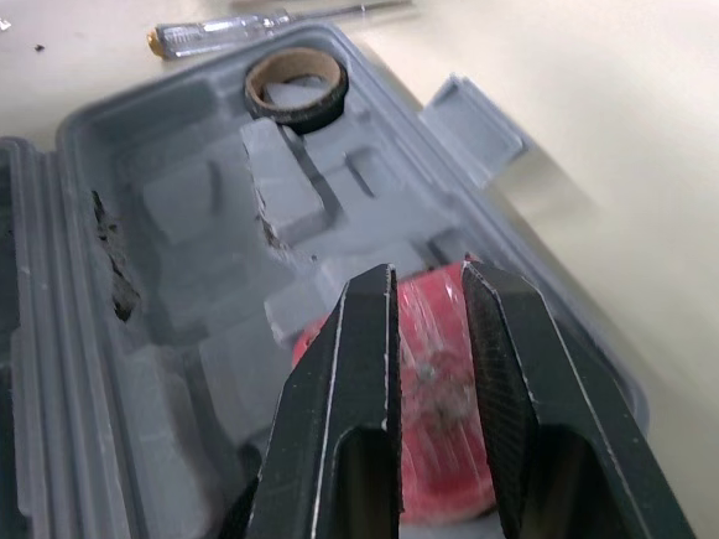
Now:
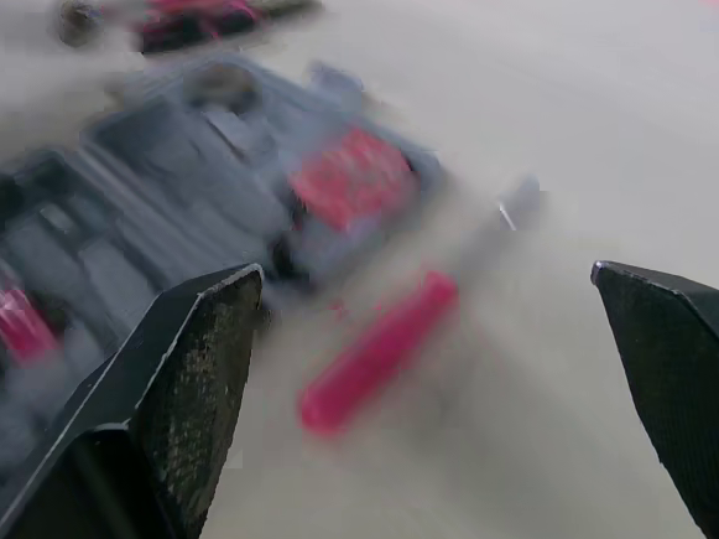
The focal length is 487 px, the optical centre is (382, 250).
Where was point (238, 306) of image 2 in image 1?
on the gripper
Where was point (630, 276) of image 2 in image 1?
on the gripper
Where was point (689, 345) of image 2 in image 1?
on the gripper
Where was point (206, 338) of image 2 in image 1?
on the gripper
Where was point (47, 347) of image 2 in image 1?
out of view
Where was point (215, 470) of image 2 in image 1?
on the gripper
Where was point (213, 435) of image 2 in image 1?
on the gripper
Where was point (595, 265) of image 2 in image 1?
on the gripper
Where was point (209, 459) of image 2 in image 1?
on the gripper
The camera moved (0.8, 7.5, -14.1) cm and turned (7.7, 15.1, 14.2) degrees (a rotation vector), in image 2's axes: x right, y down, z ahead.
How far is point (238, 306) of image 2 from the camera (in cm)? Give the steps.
Same point in image 1: it moves with the camera, so can't triangulate
Depth by eye ≈ 8.8 cm
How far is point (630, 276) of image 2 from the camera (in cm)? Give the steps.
Same point in image 1: it moves with the camera, so can't triangulate
Depth by eye ≈ 8.8 cm
